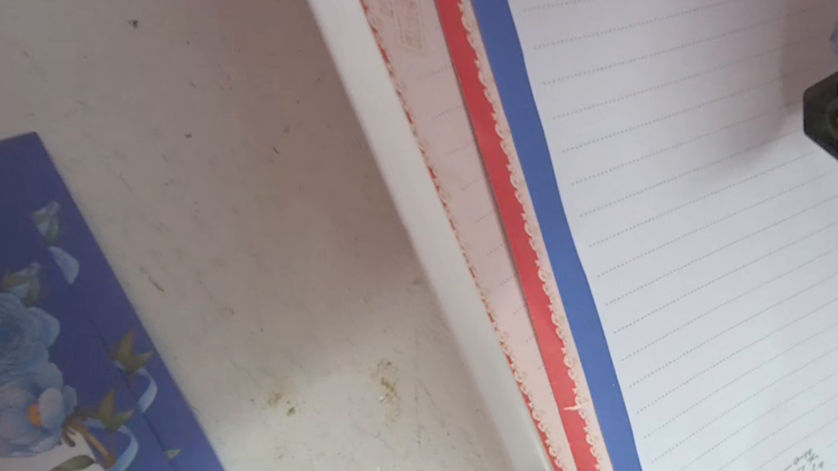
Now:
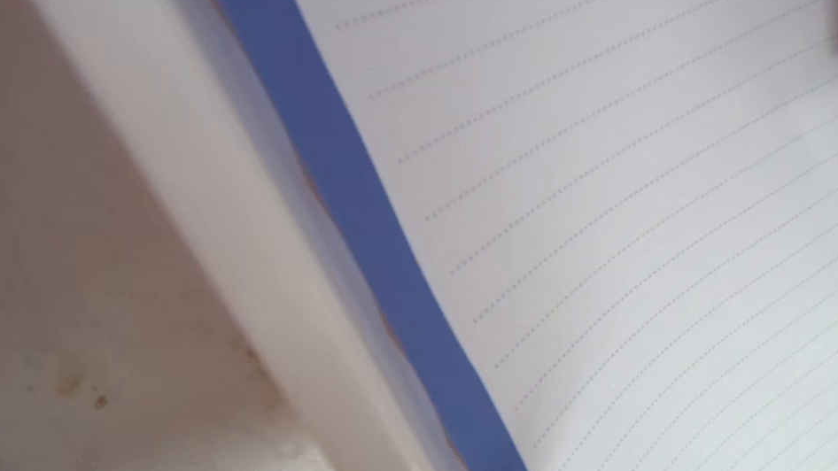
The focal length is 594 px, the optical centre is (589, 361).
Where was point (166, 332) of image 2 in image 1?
[334, 367]
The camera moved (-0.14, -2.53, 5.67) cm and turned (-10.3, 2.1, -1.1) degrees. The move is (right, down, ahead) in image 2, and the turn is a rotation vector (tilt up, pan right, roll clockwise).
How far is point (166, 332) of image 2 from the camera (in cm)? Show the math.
Match in image 1: (334, 367)
Lens distortion: small
Without the rotation = (334, 367) rotated by (10.3, -2.1, 1.1) degrees = (305, 253)
Shift in x = 305 - 166 = 139 px
Pixels from centre = 305 - 589 = -284 px
Depth = (focal length * move right - pixels from centre * move ahead) / shift = (594 * (-0.14) - (-284) * 5.67) / 139 = (-83.16 - (-1610.28)) / 139 = 1527.12 / 139 = 11.0 cm
